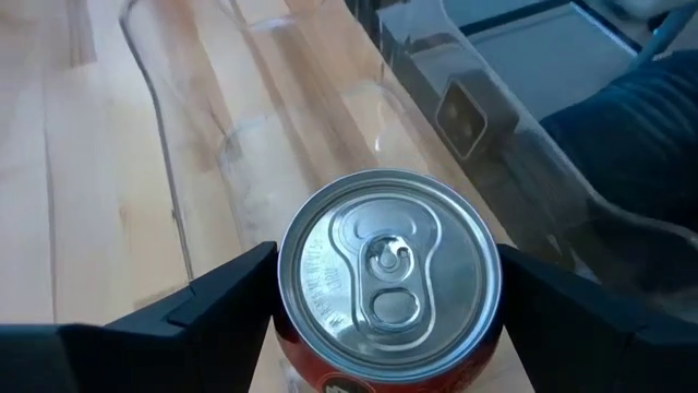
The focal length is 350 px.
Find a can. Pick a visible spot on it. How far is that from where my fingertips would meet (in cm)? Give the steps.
Where the fingertips would meet: at (385, 262), depth ≈ 11.0 cm
Can: at (388, 322), depth ≈ 7.8 cm
Ahead = object depth - fingertip depth = 7.8 - 11.0 = -3.2 cm
Right of the fingertips ≈ -0.2 cm
Down from the fingertips ≈ 0.8 cm
Total distance = √(ahead² + right² + down²) = √((-3.2)² + (-0.2)² + 0.8²) = 3.3 cm
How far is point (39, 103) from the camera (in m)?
0.283
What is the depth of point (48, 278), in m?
0.215
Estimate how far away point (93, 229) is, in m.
0.232
